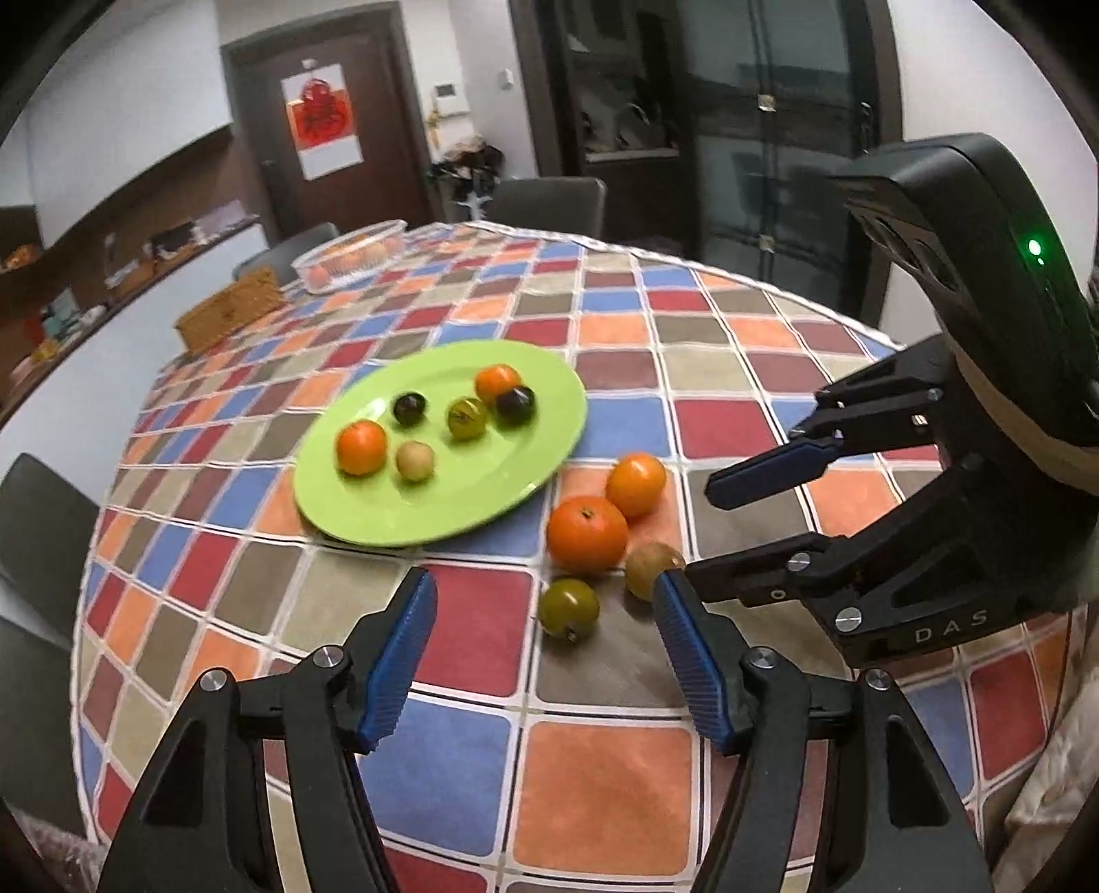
Side to side, the width of the green fruit seen at <567, 606> is about 2.7 cm.
Depth comparison of the wicker box seen at <249, 299> and the green plate: the farther is the wicker box.
The camera is separated from the green fruit seen at <567, 606> by 17.5 cm.
